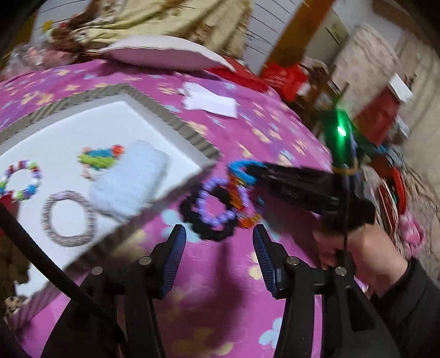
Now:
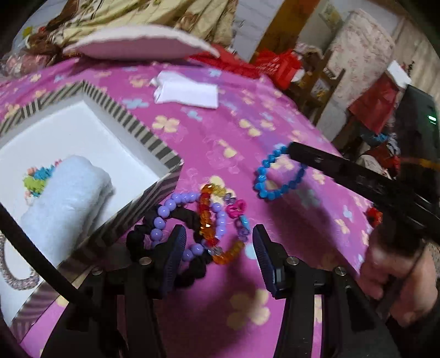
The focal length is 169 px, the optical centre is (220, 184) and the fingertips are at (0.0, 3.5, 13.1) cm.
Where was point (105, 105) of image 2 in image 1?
[150, 106]
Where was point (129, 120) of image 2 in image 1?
[176, 120]
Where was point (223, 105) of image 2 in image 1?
[240, 115]
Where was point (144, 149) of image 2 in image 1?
[188, 144]
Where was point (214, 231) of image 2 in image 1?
[242, 204]
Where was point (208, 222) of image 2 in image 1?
[238, 198]
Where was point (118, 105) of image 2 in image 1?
[164, 108]
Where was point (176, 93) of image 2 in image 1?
[203, 103]
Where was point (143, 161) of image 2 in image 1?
[186, 153]
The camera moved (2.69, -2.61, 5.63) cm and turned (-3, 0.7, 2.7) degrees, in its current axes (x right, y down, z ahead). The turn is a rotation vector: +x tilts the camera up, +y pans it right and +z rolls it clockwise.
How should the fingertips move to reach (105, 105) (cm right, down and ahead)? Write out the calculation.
In image 1: (150, 106)
Lens distortion: too large to triangulate
Estimated depth ≈ 15.2 cm
Right of the camera ≈ -13.7 cm
Down from the camera ≈ -9.5 cm
Offset = (right, down, depth) − fingertips = (-13.7, -9.5, 15.2) − (0.0, 3.5, 13.1) = (-13.7, -13.0, 2.1) cm
Between the fingers? no
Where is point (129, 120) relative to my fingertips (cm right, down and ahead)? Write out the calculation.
In image 1: (176, 120)
Lens distortion: too large to triangulate
Estimated depth ≈ 14.1 cm
Right of the camera ≈ -8.9 cm
Down from the camera ≈ -6.3 cm
Offset = (right, down, depth) − fingertips = (-8.9, -6.3, 14.1) − (0.0, 3.5, 13.1) = (-8.9, -9.8, 1.0) cm
Between the fingers? no
